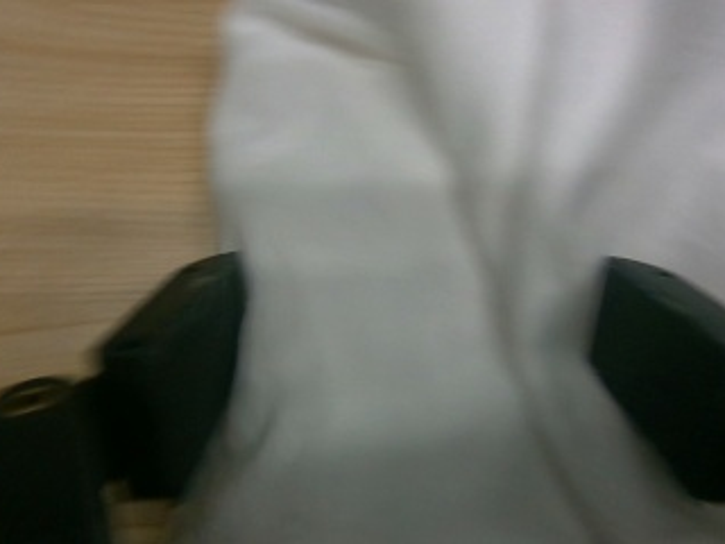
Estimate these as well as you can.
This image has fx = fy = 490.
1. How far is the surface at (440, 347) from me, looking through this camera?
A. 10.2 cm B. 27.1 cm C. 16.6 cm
A. 10.2 cm
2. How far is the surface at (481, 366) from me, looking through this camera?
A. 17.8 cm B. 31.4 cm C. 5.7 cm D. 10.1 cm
D. 10.1 cm
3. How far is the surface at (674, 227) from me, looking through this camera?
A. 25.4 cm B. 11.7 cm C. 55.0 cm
B. 11.7 cm
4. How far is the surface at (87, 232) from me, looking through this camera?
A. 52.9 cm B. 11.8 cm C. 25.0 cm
B. 11.8 cm
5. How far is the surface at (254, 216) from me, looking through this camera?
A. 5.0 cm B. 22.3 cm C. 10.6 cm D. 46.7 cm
C. 10.6 cm
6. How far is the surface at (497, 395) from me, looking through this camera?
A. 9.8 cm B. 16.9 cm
A. 9.8 cm
